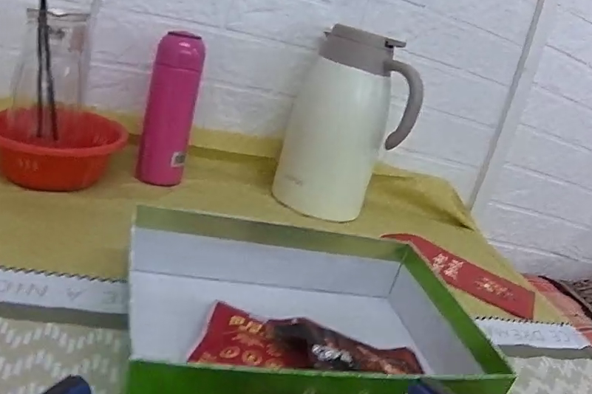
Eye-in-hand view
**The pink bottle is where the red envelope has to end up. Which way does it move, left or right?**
left

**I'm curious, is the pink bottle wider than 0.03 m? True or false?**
true

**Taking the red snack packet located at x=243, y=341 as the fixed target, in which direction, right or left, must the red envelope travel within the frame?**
left

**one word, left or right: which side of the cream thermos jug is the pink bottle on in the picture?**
left

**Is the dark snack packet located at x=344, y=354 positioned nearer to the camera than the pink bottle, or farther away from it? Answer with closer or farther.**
closer

